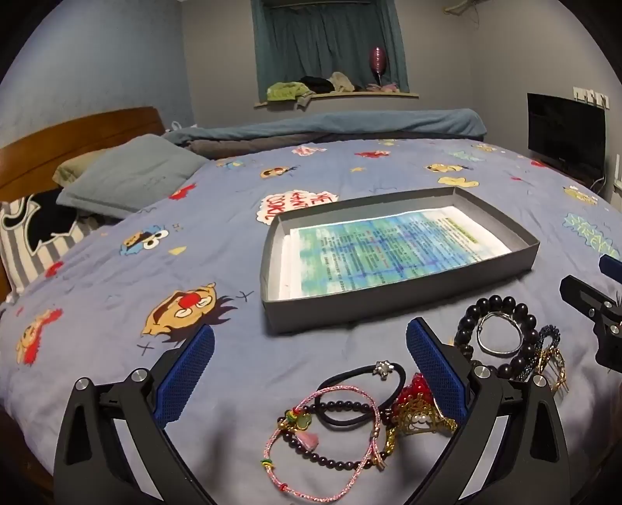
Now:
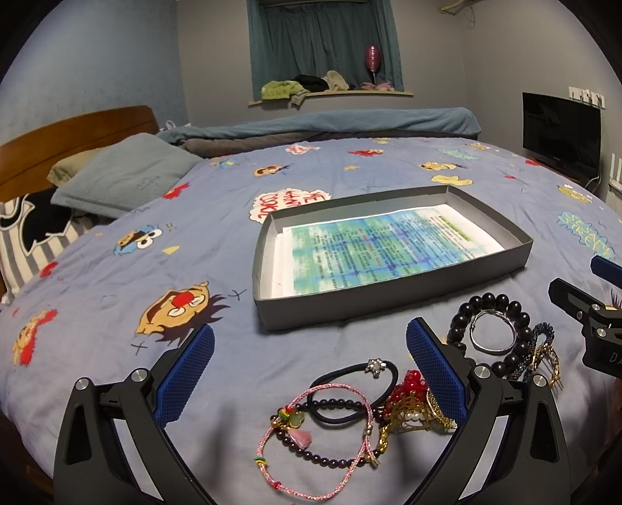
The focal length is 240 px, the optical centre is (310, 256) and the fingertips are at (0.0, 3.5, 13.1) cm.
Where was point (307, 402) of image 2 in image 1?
[315, 405]
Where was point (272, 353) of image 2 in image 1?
[280, 355]
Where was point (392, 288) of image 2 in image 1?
[399, 290]
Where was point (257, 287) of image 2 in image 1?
[264, 289]
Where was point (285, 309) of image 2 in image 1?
[293, 311]
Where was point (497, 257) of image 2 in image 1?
[504, 259]
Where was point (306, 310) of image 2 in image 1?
[313, 312]
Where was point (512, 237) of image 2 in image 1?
[519, 240]
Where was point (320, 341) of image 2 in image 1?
[328, 343]
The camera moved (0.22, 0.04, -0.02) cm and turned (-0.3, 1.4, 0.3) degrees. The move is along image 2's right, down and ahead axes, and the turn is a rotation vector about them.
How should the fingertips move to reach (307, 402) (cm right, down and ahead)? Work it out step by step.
Match in image 1: (315, 405)
Lens distortion: too large to triangulate
Estimated depth ≈ 13.4 cm
Right of the camera ≈ -0.2 cm
Down from the camera ≈ 9.4 cm
From the fingertips = (right, down, depth) - fingertips = (-0.2, 9.4, 13.4) - (0.0, 3.5, 13.1) = (-0.2, 5.9, 0.3) cm
Between the fingers? no
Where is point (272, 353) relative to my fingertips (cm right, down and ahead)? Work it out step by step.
Match in image 1: (280, 355)
Lens distortion: small
Without the rotation = (280, 355) rotated by (0.3, -1.4, -0.3) degrees = (275, 354)
Disparity in x = 275 - 272 = 3 px, too small to triangulate
Estimated depth ≈ 17.3 cm
Right of the camera ≈ -3.0 cm
Down from the camera ≈ 7.4 cm
From the fingertips = (right, down, depth) - fingertips = (-3.0, 7.4, 17.3) - (0.0, 3.5, 13.1) = (-3.0, 3.9, 4.2) cm
Between the fingers? no
